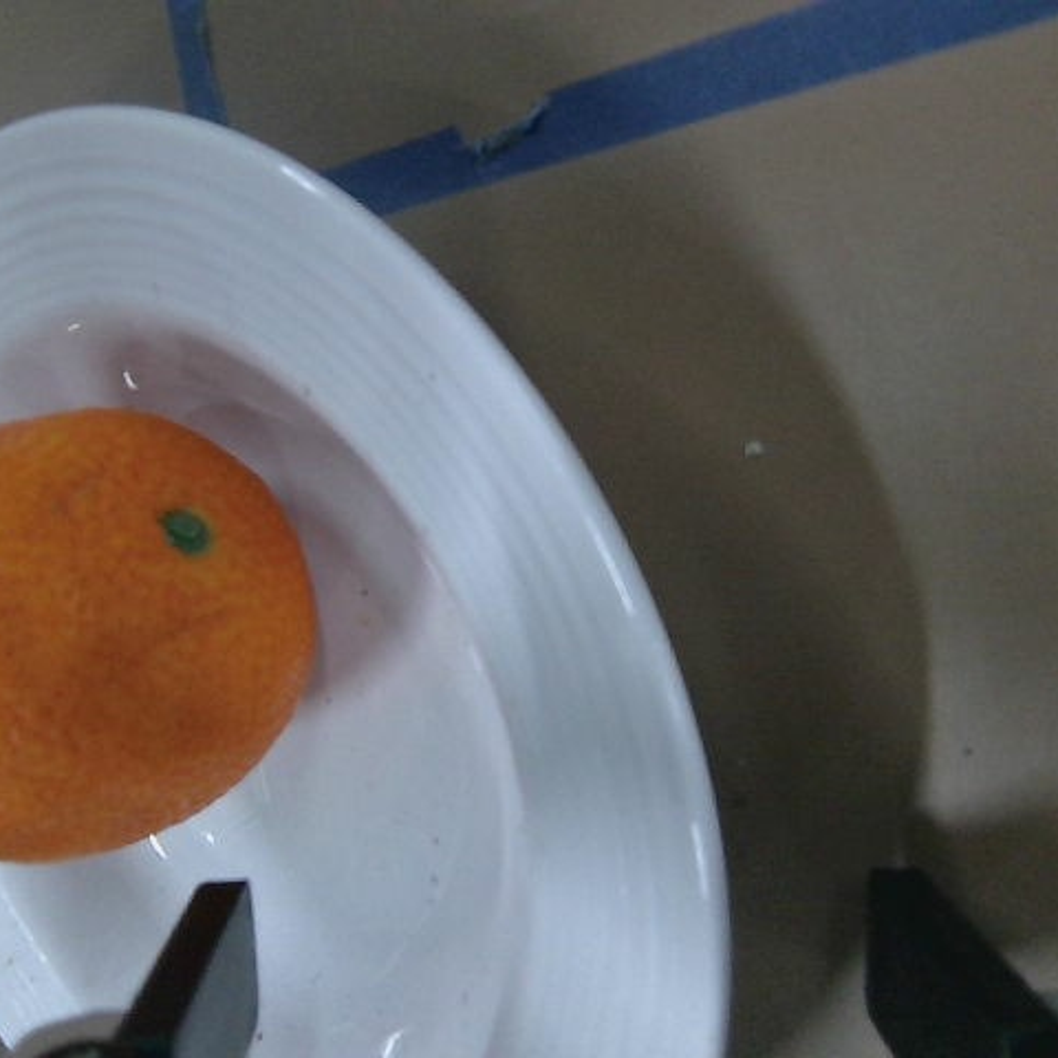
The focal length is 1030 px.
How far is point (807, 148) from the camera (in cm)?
12.9
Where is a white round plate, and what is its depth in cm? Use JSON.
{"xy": [470, 838], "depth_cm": 17.6}
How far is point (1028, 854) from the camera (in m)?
0.133
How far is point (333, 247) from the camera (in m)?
0.132
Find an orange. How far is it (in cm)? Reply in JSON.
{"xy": [84, 633], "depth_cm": 14.1}
